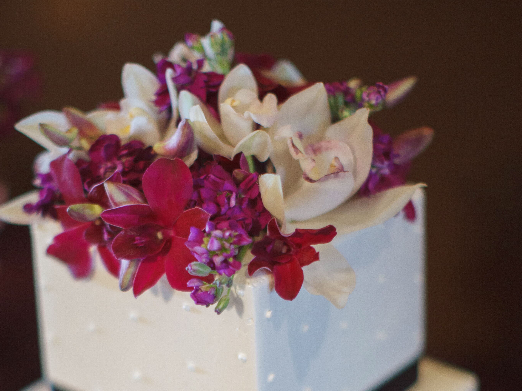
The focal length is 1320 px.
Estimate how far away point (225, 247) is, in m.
0.614
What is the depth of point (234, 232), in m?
0.614
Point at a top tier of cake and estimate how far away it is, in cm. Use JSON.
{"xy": [237, 347], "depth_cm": 66.7}
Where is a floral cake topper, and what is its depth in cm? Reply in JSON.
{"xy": [218, 174], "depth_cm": 62.6}
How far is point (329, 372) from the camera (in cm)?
71.9
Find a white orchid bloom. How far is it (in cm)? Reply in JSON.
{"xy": [325, 183], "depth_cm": 64.7}
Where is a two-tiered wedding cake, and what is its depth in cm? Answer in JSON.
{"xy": [230, 379], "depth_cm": 67.9}
